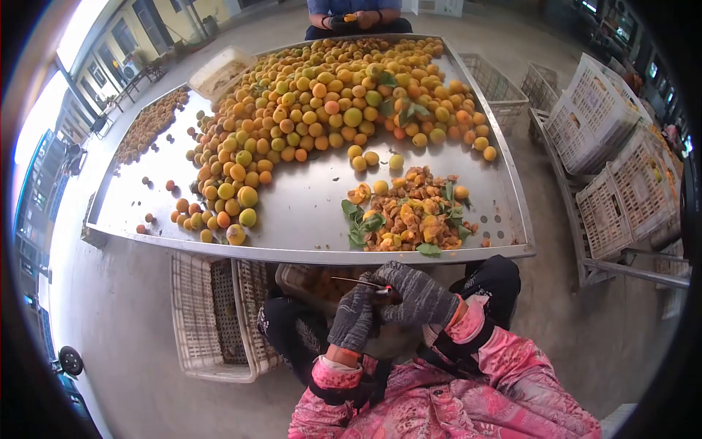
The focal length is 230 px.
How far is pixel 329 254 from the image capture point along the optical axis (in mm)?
413

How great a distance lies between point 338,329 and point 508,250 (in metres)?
0.351

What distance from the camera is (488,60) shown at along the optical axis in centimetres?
124.9

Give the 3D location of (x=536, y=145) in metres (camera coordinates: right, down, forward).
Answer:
(0.975, -0.340, 0.886)

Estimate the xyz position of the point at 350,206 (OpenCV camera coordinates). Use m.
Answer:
(-0.013, -0.005, 0.502)

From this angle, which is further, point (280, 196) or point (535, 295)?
point (535, 295)

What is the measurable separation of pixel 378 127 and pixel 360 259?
38.4 cm

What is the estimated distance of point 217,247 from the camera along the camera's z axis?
1.447ft

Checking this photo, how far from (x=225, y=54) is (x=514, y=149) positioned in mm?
1555

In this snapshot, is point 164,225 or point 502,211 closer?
point 502,211

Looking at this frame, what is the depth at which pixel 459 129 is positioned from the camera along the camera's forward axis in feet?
1.809

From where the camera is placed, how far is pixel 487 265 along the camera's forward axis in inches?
14.43

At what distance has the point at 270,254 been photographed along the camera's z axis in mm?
434

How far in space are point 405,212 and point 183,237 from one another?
631 millimetres

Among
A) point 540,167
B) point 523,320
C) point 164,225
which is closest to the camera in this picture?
point 164,225

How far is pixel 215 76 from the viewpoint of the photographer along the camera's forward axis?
31.65 inches

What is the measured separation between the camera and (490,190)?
50.3cm

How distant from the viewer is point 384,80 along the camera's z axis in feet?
1.746

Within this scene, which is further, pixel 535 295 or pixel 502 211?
pixel 535 295

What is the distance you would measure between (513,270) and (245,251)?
55.0 centimetres

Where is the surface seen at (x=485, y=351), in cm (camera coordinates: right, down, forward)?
(19.5, 21.5, 24.4)

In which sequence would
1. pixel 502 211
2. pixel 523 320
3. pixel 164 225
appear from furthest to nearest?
1. pixel 523 320
2. pixel 164 225
3. pixel 502 211

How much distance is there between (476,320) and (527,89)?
63.14 inches
